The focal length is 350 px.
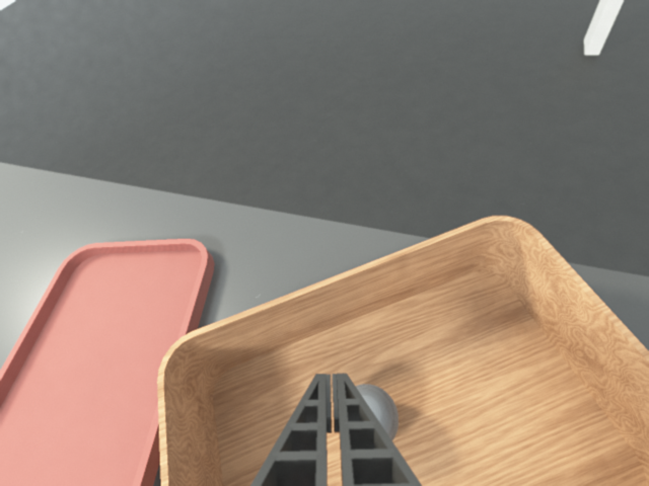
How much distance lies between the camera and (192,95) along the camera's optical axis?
187.3 cm

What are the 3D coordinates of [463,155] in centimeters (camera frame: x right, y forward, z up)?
(50.8, 128.5, 32.0)

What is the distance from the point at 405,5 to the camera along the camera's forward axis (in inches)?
79.18

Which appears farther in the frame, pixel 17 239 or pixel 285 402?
pixel 17 239

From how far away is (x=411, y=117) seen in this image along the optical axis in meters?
1.45

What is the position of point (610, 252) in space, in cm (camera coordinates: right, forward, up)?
(79.8, 98.2, -2.7)

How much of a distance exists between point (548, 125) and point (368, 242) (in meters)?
1.32

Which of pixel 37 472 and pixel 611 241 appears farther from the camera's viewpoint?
pixel 611 241

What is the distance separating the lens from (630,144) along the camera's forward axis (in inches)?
46.43

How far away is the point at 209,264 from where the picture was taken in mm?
334

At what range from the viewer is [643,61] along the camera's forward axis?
4.578ft

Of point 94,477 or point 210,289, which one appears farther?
point 210,289

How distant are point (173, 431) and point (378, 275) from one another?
0.15m

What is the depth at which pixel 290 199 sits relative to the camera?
131.6 centimetres

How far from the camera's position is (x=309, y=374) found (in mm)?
266

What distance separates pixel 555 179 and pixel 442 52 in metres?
0.90

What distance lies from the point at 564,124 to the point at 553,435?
1406mm
